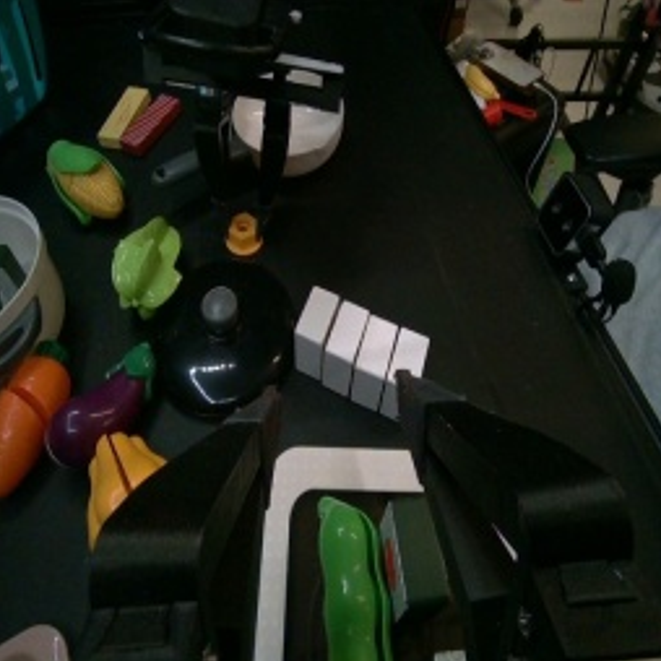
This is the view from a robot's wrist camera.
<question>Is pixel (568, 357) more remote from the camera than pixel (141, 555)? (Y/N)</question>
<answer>Y.</answer>
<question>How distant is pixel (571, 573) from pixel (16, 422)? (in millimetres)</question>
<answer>297</answer>
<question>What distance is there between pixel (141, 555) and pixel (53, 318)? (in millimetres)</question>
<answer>288</answer>
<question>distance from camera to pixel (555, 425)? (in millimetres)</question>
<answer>294</answer>
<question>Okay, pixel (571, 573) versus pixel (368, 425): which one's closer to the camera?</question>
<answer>pixel (571, 573)</answer>
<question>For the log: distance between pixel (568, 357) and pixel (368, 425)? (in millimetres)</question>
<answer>168</answer>
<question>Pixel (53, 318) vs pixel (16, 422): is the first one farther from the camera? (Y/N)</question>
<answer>Y.</answer>
